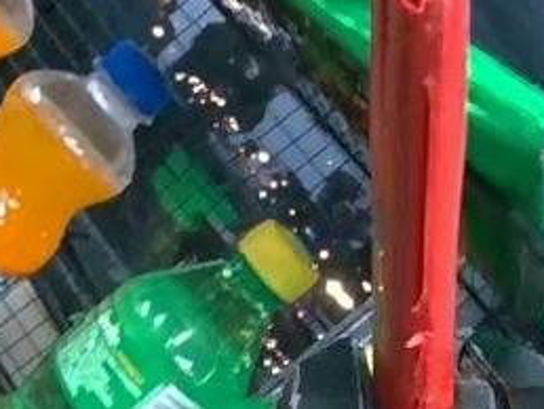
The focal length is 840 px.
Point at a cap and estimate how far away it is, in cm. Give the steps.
Position in the image: (268, 245)
Edge pixels: (253, 227), (306, 292)
Size in the image = sqrt((306 - 253)**2 + (292 - 227)**2) = 84 px
Physical size ~ 3.0 cm
Distance from the camera = focal length * physical size / size in the image = 840 * 3.0 / 84 = 30.0 cm
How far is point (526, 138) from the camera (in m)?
0.155
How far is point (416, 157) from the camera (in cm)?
6.6
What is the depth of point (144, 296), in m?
0.298
